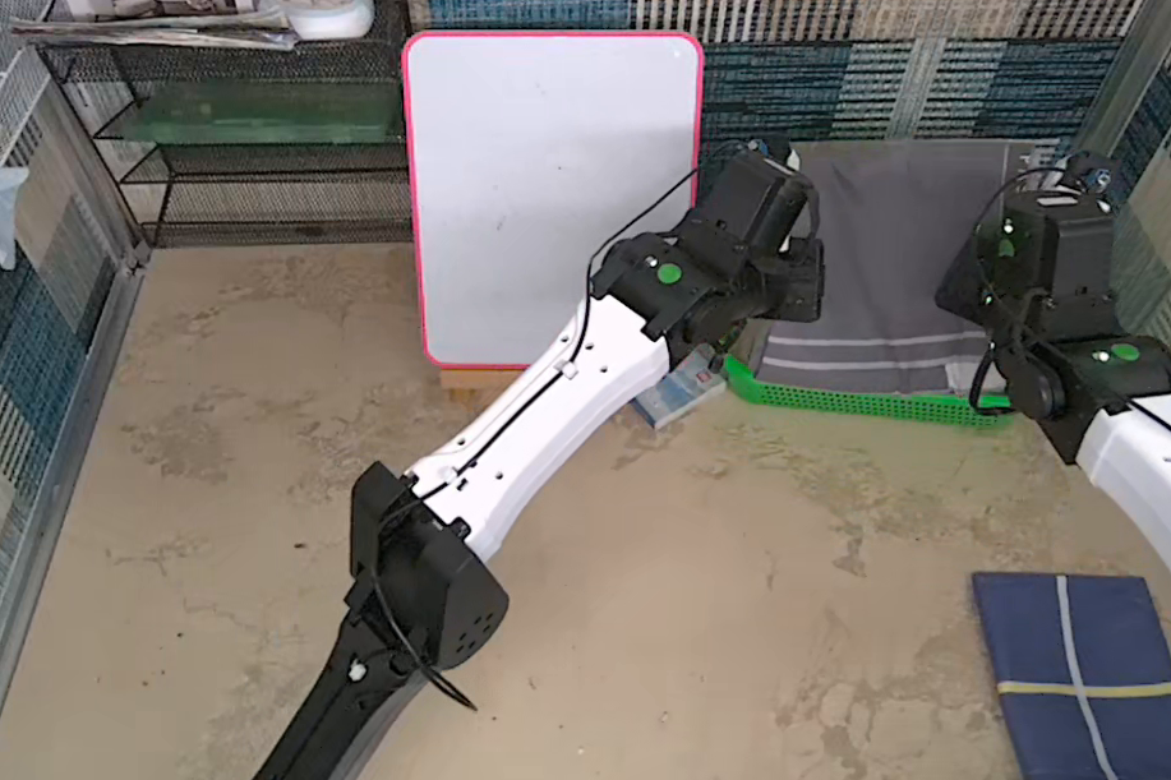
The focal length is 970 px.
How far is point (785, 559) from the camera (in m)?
0.943
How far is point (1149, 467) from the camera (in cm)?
52.2
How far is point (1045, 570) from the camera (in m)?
0.944
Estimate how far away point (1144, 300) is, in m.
1.090
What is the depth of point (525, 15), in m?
1.041
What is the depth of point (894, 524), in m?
0.972
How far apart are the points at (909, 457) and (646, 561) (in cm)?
30.5
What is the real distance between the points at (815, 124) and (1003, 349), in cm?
56.6
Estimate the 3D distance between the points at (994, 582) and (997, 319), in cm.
38.3
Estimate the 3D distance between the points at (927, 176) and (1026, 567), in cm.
39.5
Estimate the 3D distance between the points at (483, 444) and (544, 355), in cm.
7.2
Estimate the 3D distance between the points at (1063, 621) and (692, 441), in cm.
38.2
